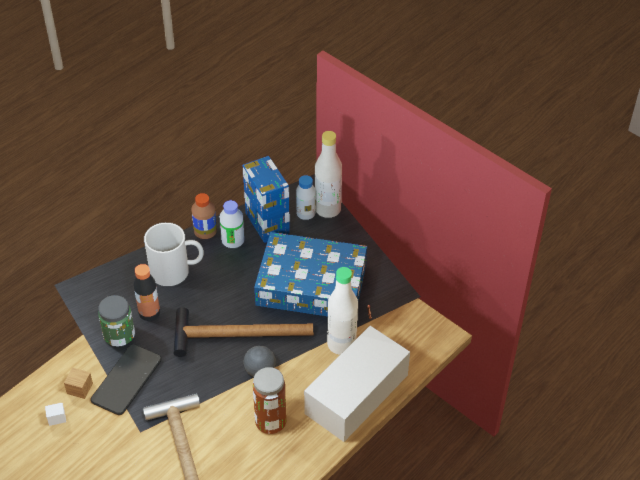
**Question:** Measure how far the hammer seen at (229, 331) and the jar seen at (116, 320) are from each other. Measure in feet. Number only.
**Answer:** 0.8

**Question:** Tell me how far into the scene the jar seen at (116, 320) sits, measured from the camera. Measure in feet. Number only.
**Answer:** 7.9

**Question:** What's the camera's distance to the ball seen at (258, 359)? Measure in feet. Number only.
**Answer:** 7.9

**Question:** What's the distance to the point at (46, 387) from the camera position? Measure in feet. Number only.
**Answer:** 7.9

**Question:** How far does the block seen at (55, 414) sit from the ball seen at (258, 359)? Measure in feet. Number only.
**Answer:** 1.4

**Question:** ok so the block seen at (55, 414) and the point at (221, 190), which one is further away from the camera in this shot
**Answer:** point at (221, 190)

